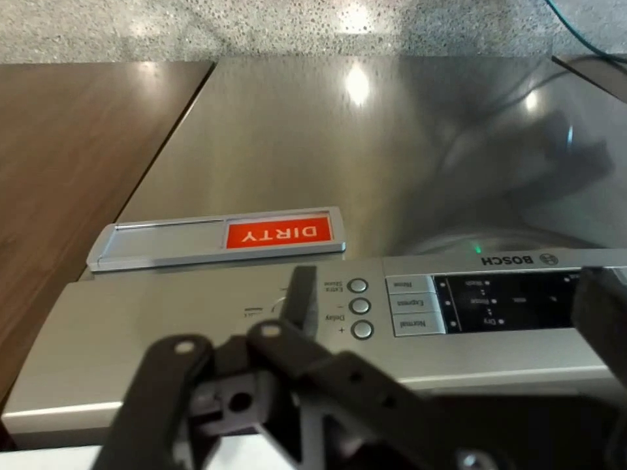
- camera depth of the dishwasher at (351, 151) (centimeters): 51.0
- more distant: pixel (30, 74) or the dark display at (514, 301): pixel (30, 74)
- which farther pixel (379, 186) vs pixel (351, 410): pixel (379, 186)
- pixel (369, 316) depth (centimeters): 27.8
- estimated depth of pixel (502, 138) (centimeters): 53.6
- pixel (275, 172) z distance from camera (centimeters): 47.1
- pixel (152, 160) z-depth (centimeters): 51.7
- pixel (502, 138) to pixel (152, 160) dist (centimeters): 38.7
